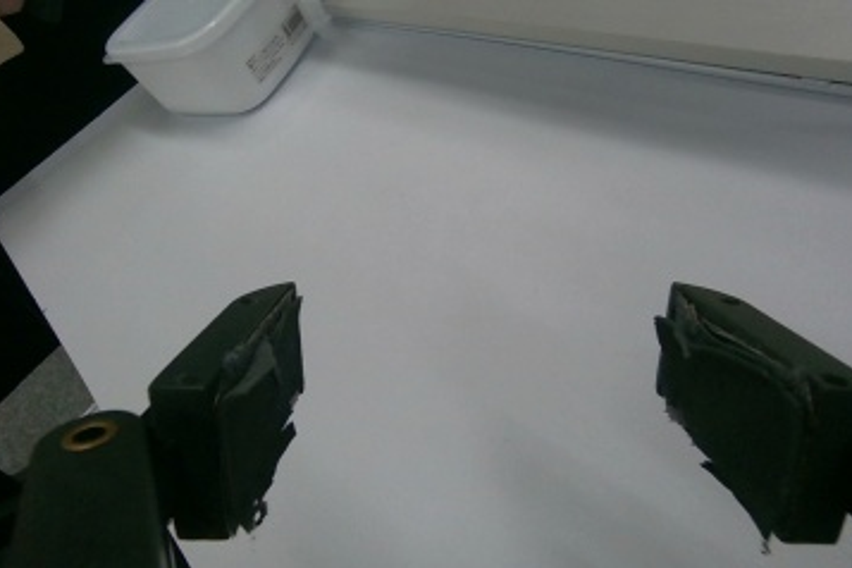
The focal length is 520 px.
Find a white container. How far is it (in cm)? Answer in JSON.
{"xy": [213, 48], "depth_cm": 33.2}
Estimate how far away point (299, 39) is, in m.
0.38
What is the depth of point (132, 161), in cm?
39.3
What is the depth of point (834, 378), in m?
0.07
